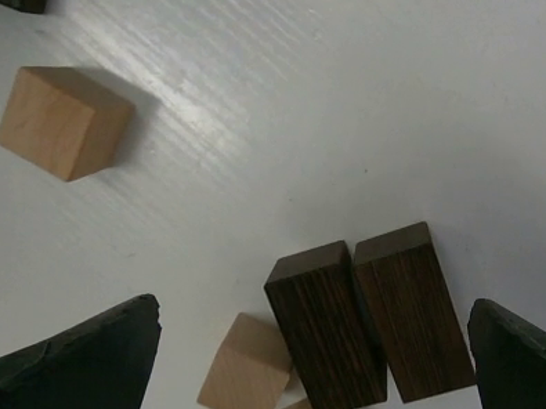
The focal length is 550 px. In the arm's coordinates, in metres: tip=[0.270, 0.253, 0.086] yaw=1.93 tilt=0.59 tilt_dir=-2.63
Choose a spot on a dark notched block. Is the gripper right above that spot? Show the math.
Dark notched block: pixel (310, 290)
Where the gripper would land: (333, 251)
Gap right in the picture ≈ -0.007 m
Gap up in the picture ≈ -0.012 m
Picture right, in the arm's axes = (cos(yaw), sin(yaw)) = (cos(1.93), sin(1.93)) = (-0.352, 0.936)
Picture up, in the arm's axes = (-sin(yaw), cos(yaw)) = (-0.936, -0.352)
Move = gap right · picture right + gap up · picture up = -0.007 · (-0.352, 0.936) + (-0.012) · (-0.936, -0.352) = (0.014, -0.002) m
Goal = tip + move = (0.270, 0.253) + (0.014, -0.002) = (0.284, 0.251) m
Length of the move = √(0.014² + (-0.002)²) = 0.014 m
Lined up (within 0.02 m)? 0.014 < 0.02, so yes
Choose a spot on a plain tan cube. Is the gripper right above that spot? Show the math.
Plain tan cube: pixel (64, 122)
Where the gripper would land: (333, 251)
Gap right in the picture ≈ -0.091 m
Gap up in the picture ≈ 0.047 m
Picture right, in the arm's axes = (cos(yaw), sin(yaw)) = (cos(1.93), sin(1.93)) = (-0.352, 0.936)
Picture up, in the arm's axes = (-sin(yaw), cos(yaw)) = (-0.936, -0.352)
Move = gap right · picture right + gap up · picture up = -0.091 · (-0.352, 0.936) + 0.047 · (-0.936, -0.352) = (-0.012, -0.102) m
Goal = tip + move = (0.270, 0.253) + (-0.012, -0.102) = (0.258, 0.151) m
Length of the move = √((-0.012)² + (-0.102)²) = 0.103 m
Lined up (within 0.02 m)? 0.103 ≥ 0.02, so no
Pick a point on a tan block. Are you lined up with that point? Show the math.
Tan block: pixel (248, 376)
Where the gripper would land: (333, 251)
Gap right in the picture ≈ -0.032 m
Gap up in the picture ≈ -0.049 m
Picture right, in the arm's axes = (cos(yaw), sin(yaw)) = (cos(1.93), sin(1.93)) = (-0.352, 0.936)
Picture up, in the arm's axes = (-sin(yaw), cos(yaw)) = (-0.936, -0.352)
Move = gap right · picture right + gap up · picture up = -0.032 · (-0.352, 0.936) + (-0.049) · (-0.936, -0.352) = (0.057, -0.013) m
Goal = tip + move = (0.270, 0.253) + (0.057, -0.013) = (0.327, 0.240) m
Length of the move = √(0.057² + (-0.013)²) = 0.058 m
Lined up (within 0.02 m)? 0.058 ≥ 0.02, so no
